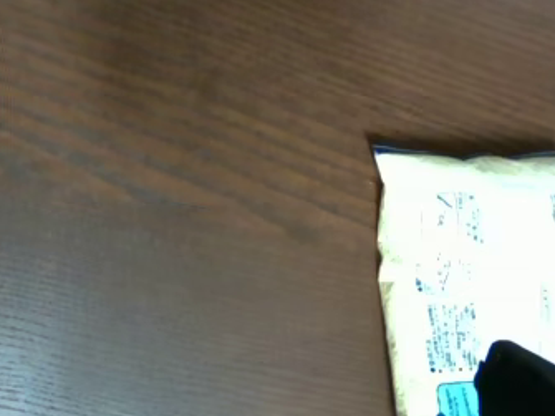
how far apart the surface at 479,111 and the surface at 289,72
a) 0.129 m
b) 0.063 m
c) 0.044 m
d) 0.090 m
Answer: a) 0.129 m
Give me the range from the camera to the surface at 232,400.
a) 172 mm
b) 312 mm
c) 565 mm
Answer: b) 312 mm
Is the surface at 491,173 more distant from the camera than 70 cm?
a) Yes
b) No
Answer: b) No
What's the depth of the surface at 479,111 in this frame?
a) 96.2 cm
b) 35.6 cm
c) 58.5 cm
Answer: b) 35.6 cm
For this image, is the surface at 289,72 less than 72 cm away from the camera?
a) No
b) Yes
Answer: b) Yes
